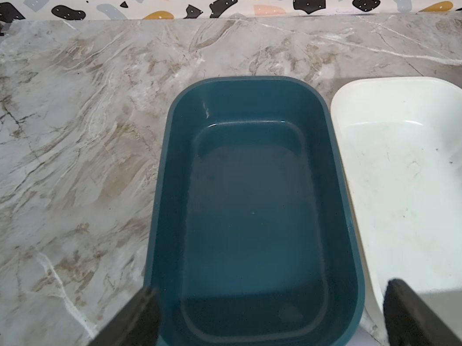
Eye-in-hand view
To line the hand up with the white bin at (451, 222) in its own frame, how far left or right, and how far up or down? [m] 0.195 m to the right; 0.132 m down
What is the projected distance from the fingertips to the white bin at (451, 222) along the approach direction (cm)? Around 17.4 cm
